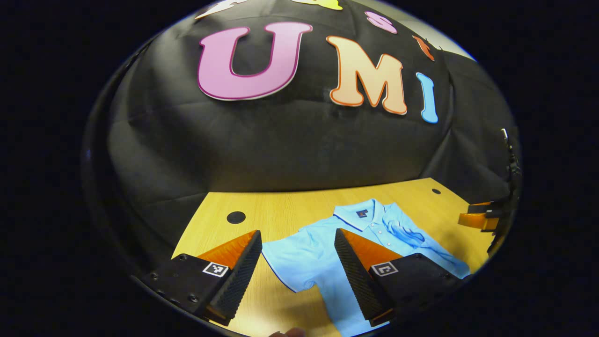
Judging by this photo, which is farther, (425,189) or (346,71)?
(425,189)

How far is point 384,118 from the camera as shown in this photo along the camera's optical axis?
0.40 meters

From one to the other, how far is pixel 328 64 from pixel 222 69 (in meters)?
0.27

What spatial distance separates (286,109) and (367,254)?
1.208 feet

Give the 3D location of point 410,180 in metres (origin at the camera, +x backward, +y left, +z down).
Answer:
(-0.573, -0.537, 0.053)

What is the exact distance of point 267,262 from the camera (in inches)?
9.19

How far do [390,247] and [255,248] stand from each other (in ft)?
0.99

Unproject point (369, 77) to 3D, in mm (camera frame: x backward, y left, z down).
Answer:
(-325, -213, -317)

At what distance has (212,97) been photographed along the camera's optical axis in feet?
0.93

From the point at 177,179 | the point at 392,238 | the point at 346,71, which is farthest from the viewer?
the point at 177,179

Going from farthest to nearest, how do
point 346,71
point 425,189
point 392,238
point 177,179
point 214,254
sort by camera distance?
1. point 425,189
2. point 177,179
3. point 346,71
4. point 392,238
5. point 214,254

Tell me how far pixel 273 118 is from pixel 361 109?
25.6cm

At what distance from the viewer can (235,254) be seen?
0.287 ft

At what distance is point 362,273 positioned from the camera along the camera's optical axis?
6.6 centimetres

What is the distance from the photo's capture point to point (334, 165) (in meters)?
0.47

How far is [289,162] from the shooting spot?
0.43m

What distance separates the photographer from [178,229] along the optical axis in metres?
0.34

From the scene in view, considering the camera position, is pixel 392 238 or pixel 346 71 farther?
pixel 346 71

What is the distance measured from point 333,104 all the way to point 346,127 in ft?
0.28

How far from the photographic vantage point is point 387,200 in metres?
0.45

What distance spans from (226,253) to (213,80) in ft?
1.31

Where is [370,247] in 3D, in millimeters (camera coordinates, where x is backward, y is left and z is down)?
(-96, -58, 70)

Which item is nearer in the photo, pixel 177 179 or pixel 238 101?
pixel 238 101
